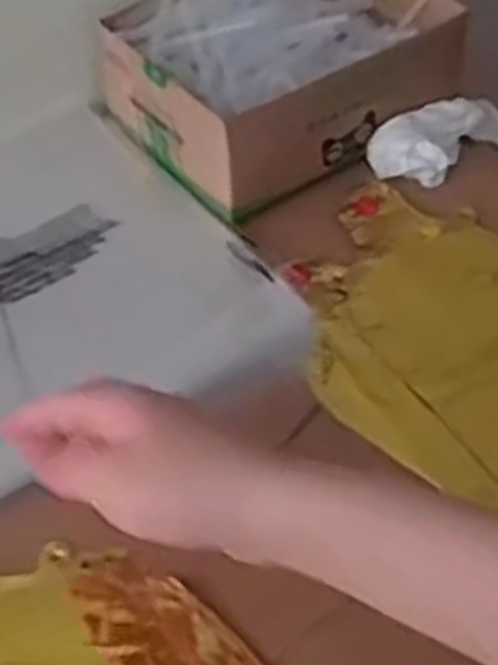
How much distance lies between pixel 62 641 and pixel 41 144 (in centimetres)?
31.8

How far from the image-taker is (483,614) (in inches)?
15.04

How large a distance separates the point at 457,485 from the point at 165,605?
0.488 ft

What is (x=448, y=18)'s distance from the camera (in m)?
0.65

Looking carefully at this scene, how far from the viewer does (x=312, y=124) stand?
24.43 inches

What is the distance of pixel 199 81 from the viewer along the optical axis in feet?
2.06

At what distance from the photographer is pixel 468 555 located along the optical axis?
1.246 feet

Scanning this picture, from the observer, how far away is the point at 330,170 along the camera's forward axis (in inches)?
25.85

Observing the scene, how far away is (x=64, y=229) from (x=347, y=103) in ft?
0.58

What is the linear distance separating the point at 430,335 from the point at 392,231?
0.07 m

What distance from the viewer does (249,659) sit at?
1.518 feet

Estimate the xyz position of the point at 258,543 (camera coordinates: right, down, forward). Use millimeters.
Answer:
(4, 79, 409)

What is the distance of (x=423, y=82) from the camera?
660 millimetres

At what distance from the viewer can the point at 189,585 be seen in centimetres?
48.9

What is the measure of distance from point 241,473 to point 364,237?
25.7 centimetres

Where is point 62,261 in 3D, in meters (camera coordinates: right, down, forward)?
(-0.101, -0.038, 0.614)

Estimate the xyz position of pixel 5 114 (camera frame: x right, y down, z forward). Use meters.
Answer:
(-0.142, -0.127, 0.666)

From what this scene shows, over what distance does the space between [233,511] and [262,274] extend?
8.66 inches
